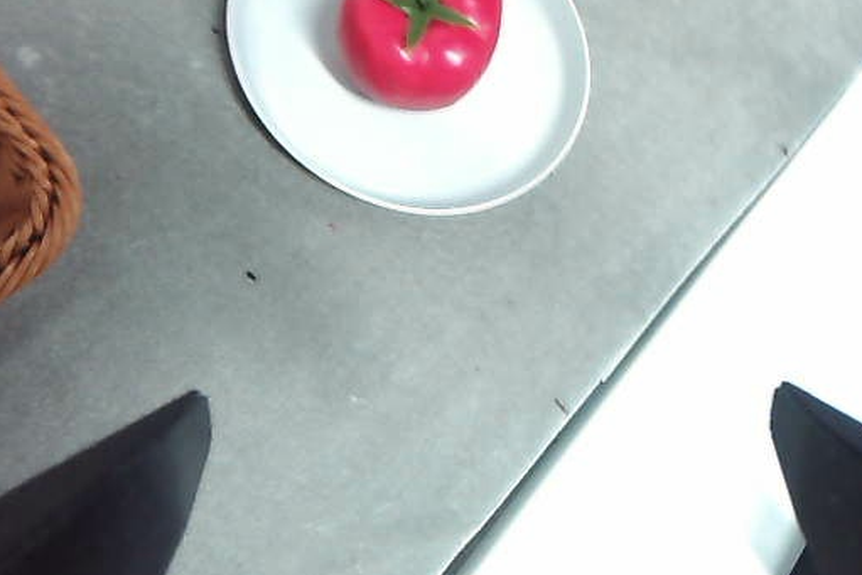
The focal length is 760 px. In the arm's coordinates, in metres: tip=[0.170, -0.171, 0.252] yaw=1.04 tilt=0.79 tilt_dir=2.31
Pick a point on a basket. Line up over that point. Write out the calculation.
Basket: pixel (10, 181)
Spot straight below the gripper: (344, 492)
Gap right in the picture ~ -0.131 m
Gap up in the picture ~ 0.101 m
Picture right, in the arm's axes = (cos(yaw), sin(yaw)) = (cos(1.04), sin(1.04)) = (0.506, 0.862)
Picture up, in the arm's axes = (-sin(yaw), cos(yaw)) = (-0.862, 0.506)
Move = gap right * picture right + gap up * picture up = -0.131 * (0.506, 0.862) + 0.101 * (-0.862, 0.506) = (-0.153, -0.062) m
New position = tip + move = (0.170, -0.171) + (-0.153, -0.062) = (0.017, -0.233) m
Length of the move = sqrt((-0.153)**2 + (-0.062)**2) = 0.165 m
Lined up before moving (within 0.02 m)? 0.165 >= 0.02, so no
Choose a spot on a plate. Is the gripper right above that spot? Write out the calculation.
Plate: pixel (474, 154)
Spot straight below the gripper: (344, 492)
Gap right in the picture ~ 0.055 m
Gap up in the picture ~ 0.165 m
Picture right, in the arm's axes = (cos(yaw), sin(yaw)) = (cos(1.04), sin(1.04)) = (0.506, 0.862)
Picture up, in the arm's axes = (-sin(yaw), cos(yaw)) = (-0.862, 0.506)
Move = gap right * picture right + gap up * picture up = 0.055 * (0.506, 0.862) + 0.165 * (-0.862, 0.506) = (-0.114, 0.131) m
New position = tip + move = (0.170, -0.171) + (-0.114, 0.131) = (0.056, -0.040) m
Length of the move = sqrt((-0.114)**2 + 0.131**2) = 0.174 m
Lined up (within 0.02 m)? 0.174 >= 0.02, so no
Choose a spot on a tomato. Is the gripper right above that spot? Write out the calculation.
Tomato: pixel (422, 7)
Spot straight below the gripper: (344, 492)
Gap right in the picture ~ 0.014 m
Gap up in the picture ~ 0.198 m
Picture right, in the arm's axes = (cos(yaw), sin(yaw)) = (cos(1.04), sin(1.04)) = (0.506, 0.862)
Picture up, in the arm's axes = (-sin(yaw), cos(yaw)) = (-0.862, 0.506)
Move = gap right * picture right + gap up * picture up = 0.014 * (0.506, 0.862) + 0.198 * (-0.862, 0.506) = (-0.164, 0.112) m
New position = tip + move = (0.170, -0.171) + (-0.164, 0.112) = (0.006, -0.059) m
Length of the move = sqrt((-0.164)**2 + 0.112**2) = 0.199 m
Lined up (within 0.02 m)? 0.199 >= 0.02, so no
